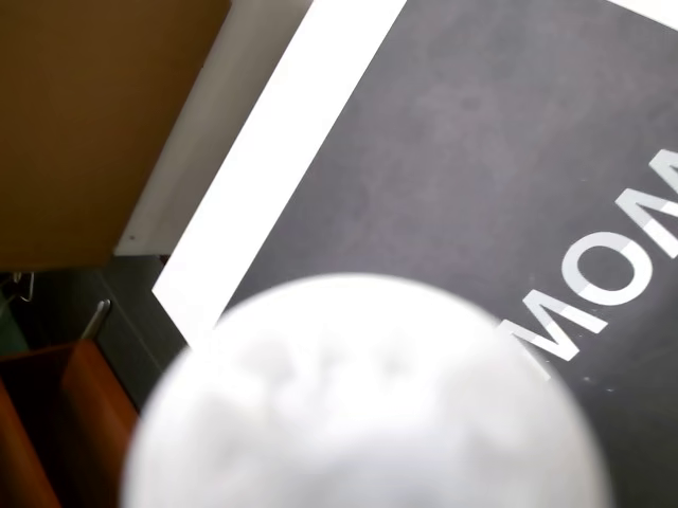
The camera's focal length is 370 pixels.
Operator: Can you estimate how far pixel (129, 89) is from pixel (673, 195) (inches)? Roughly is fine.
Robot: 16 inches.
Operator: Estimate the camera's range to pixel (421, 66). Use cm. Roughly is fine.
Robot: 24 centimeters.
